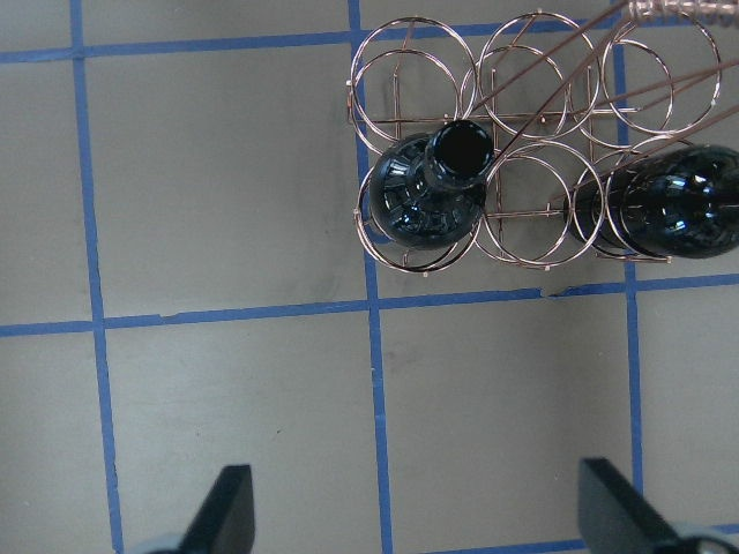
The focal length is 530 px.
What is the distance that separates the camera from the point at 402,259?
0.476 m

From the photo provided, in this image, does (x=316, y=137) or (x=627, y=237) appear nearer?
(x=627, y=237)

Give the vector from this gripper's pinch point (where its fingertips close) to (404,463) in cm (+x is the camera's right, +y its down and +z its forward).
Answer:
(1.5, 11.3, 32.7)

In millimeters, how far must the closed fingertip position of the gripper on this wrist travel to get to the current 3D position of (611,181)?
301

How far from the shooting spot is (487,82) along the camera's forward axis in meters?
0.477

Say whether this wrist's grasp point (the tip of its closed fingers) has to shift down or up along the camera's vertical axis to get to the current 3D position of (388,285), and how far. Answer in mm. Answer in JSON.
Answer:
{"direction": "up", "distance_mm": 49}

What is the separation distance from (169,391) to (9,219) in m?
0.205

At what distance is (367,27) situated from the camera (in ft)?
1.541

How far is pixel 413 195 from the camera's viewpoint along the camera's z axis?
303mm

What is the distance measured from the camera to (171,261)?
472 millimetres

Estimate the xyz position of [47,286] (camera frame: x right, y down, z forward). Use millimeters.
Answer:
(-290, 12, 469)

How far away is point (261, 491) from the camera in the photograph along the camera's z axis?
48.3cm

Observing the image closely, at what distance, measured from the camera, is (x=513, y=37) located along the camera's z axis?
0.475 m

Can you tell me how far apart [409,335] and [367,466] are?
0.414ft

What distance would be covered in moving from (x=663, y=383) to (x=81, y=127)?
1.875 ft

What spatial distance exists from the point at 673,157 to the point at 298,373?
0.337m

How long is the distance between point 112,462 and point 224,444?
0.101 metres

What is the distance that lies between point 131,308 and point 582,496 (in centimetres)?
42.8

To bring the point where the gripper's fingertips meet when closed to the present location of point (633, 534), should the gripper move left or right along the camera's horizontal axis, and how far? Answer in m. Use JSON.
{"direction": "right", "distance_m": 0.044}

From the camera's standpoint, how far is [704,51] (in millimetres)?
482

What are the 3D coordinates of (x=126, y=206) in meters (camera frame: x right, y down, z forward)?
(-0.220, -0.059, 0.468)

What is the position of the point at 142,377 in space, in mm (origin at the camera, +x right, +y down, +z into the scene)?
(-209, 93, 475)

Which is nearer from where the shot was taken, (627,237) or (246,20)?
(627,237)

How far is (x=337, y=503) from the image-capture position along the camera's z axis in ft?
1.596
